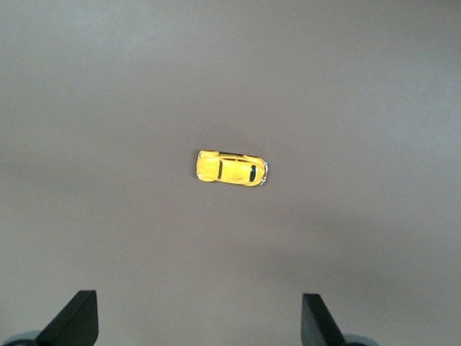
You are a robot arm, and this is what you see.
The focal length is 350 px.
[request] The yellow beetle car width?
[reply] The physical width of the yellow beetle car comes out to 4.3 cm.
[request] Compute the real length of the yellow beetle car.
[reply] At its longest, the yellow beetle car measures roughly 10.9 cm.
